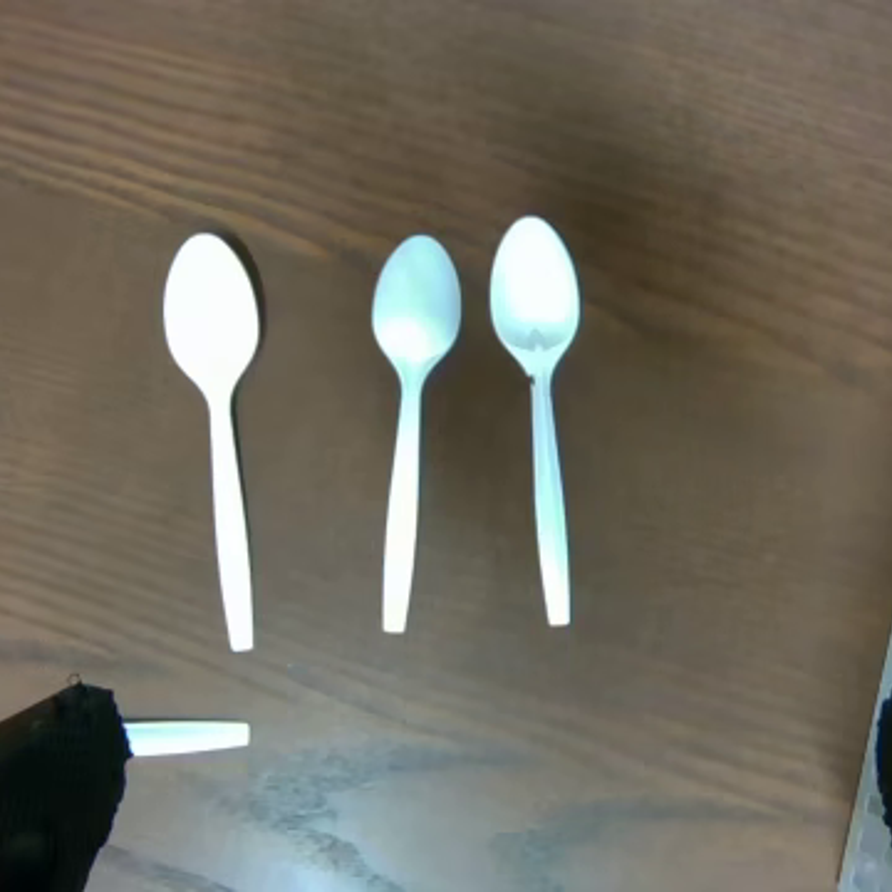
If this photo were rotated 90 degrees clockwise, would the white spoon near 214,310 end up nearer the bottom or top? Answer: top
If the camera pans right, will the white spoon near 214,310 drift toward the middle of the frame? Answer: no
